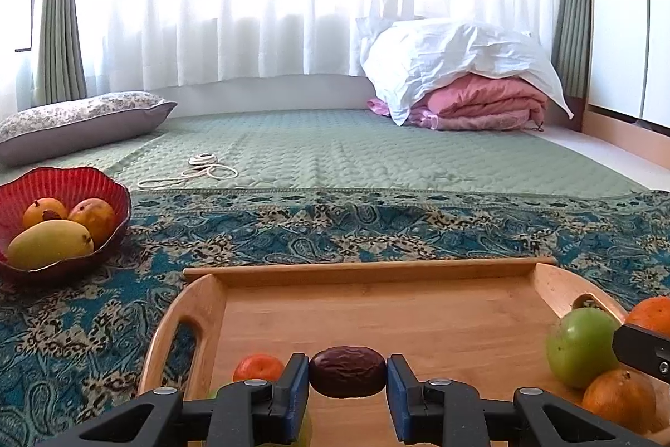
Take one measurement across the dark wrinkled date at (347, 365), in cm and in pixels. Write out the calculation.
True size ≈ 1.8 cm
Opposite edges: (347, 346), (347, 397)
Size in the image = 397 - 346 = 51 px
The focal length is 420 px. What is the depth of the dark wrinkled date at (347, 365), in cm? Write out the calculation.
Distance from the camera = focal length × true size / size in the image = 420 × 1.8 / 51 = 14.8 cm
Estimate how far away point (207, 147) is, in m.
1.00
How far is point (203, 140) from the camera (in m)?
1.08
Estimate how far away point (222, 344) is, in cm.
30.5
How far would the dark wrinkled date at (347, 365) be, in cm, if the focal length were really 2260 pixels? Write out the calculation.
Distance from the camera = focal length × true size / size in the image = 2260 × 1.8 / 51 = 79.8 cm
